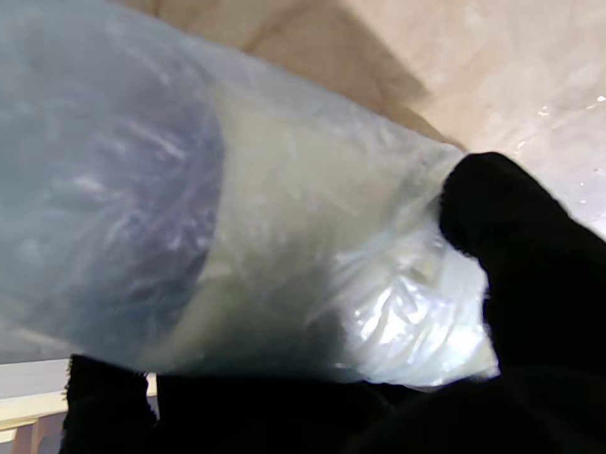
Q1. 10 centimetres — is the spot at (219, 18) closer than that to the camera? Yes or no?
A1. yes

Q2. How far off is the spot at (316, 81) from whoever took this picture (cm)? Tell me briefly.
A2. The z-distance from the camera to the spot at (316, 81) is 9.2 centimetres.

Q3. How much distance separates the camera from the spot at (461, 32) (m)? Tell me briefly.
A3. The distance from the camera to the spot at (461, 32) is 0.088 metres.

